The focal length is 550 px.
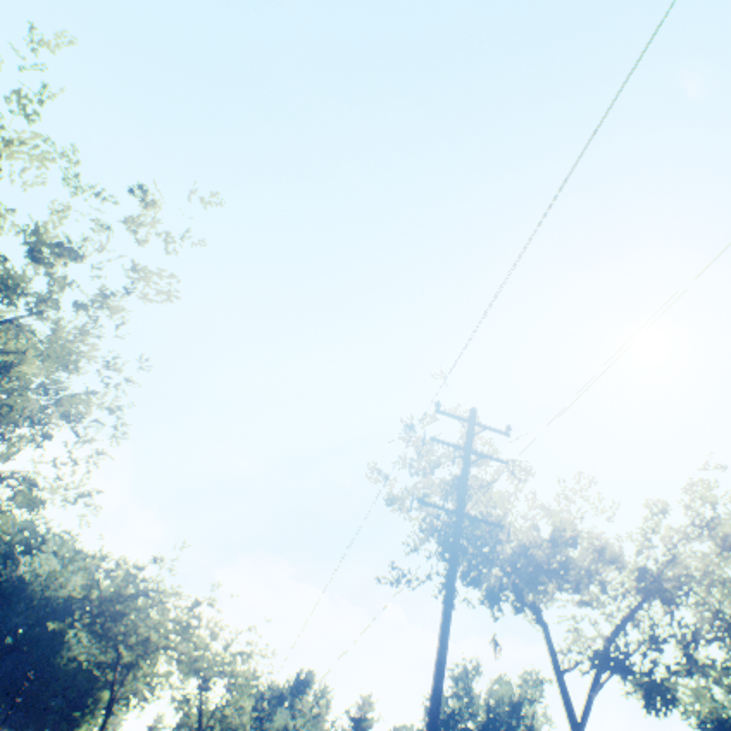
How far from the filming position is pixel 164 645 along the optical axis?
5747 cm

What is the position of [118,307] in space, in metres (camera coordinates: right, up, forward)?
(-8.27, 1.87, 19.66)

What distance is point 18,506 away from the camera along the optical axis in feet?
82.3

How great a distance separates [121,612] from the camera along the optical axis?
186 ft

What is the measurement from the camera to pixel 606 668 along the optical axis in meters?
17.3

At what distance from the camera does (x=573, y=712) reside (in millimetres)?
18127

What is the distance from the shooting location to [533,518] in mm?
19749

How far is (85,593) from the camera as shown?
5594 centimetres

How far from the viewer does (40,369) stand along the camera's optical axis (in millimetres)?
19614

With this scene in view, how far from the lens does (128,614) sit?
5616 centimetres
